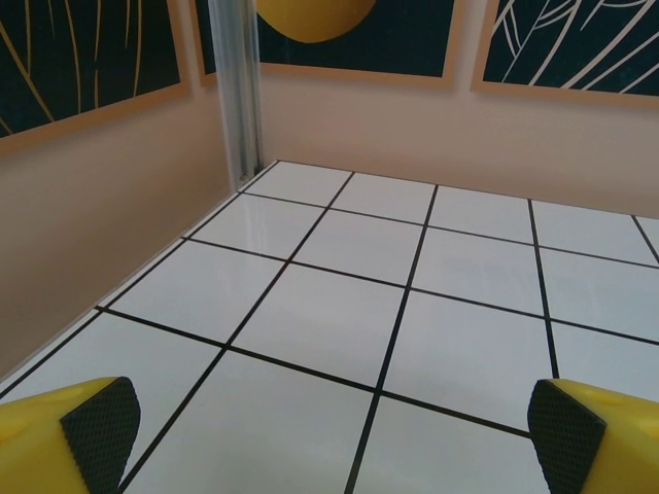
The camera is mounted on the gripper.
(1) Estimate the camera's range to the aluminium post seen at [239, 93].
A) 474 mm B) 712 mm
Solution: A
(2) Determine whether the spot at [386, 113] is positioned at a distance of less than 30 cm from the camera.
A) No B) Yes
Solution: A
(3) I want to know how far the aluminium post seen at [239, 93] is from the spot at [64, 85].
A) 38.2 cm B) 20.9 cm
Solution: B
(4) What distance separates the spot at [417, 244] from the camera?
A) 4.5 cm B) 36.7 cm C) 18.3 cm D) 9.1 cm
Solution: B
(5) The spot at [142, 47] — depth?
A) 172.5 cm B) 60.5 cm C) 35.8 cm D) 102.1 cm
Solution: C
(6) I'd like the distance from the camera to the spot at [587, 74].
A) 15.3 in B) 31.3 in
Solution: A
